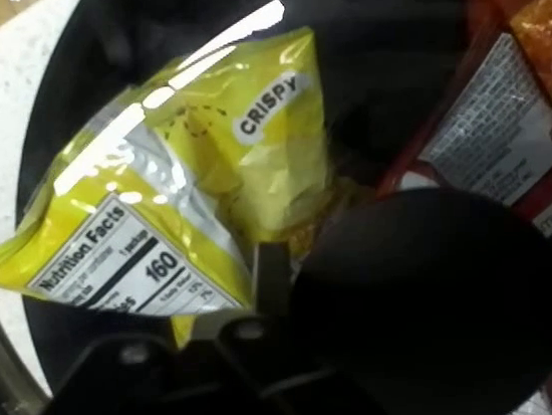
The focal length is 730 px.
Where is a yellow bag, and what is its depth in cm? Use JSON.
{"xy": [187, 178], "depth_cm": 20.3}
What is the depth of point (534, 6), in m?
0.21
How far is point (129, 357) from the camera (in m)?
0.11
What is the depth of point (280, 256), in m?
0.16
